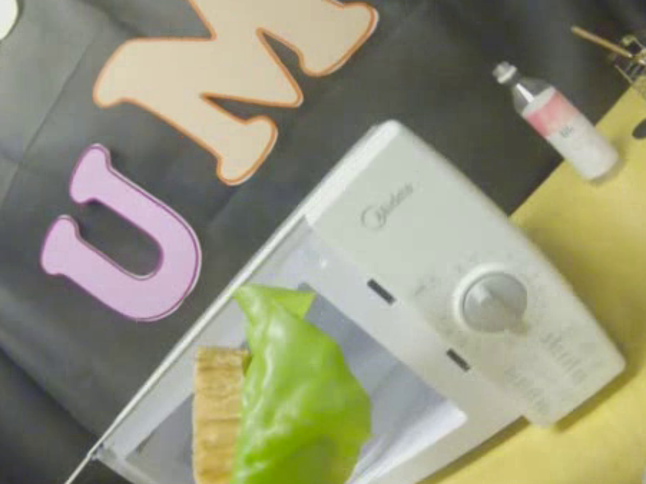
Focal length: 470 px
### 42 cm — is the microwave oven at column 440, row 294 closer than that to the camera? Yes or no?
yes

### How far do you reckon the spot at column 642, row 332 is from the green-leafed sandwich at column 275, row 467? Tell me briefly.
They're about 30.8 cm apart.

### is the green-leafed sandwich at column 275, row 467 nearer to camera compared to the spot at column 610, row 259
Yes or no?
yes

